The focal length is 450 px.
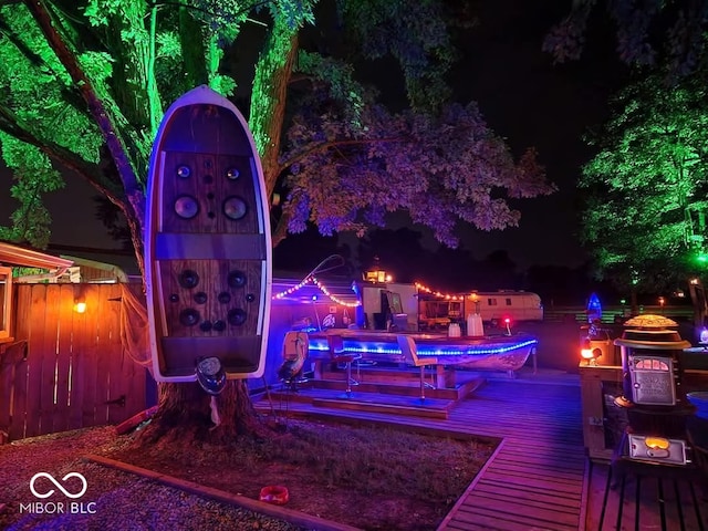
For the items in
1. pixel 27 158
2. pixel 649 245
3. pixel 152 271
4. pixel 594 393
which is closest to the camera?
pixel 152 271

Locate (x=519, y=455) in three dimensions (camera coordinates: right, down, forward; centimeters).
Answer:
(175, 201, 472)

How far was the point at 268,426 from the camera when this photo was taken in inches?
214

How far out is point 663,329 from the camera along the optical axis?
13.0 ft

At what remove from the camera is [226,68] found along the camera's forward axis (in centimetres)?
845

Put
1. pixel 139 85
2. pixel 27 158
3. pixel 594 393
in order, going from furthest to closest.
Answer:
pixel 27 158 > pixel 139 85 > pixel 594 393

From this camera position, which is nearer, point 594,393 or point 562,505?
point 562,505

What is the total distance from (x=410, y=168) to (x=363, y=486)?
15.7ft

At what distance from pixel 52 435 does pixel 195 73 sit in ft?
16.3

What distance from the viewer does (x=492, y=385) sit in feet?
28.3

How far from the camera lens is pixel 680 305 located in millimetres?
32156

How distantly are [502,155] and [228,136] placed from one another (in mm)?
4748

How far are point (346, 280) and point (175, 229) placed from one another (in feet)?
41.1

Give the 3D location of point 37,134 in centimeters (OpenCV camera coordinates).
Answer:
(-388, -161, 546)

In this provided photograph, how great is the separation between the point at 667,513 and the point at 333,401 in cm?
459

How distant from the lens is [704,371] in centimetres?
480

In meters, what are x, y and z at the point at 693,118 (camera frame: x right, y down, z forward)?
(8.40, -3.63, 11.04)

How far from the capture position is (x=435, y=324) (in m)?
19.9

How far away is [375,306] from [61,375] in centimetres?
913

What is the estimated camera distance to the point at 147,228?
3.50 m

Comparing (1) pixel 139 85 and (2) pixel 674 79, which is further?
(1) pixel 139 85

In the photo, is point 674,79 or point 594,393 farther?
point 594,393

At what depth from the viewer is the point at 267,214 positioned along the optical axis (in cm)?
386
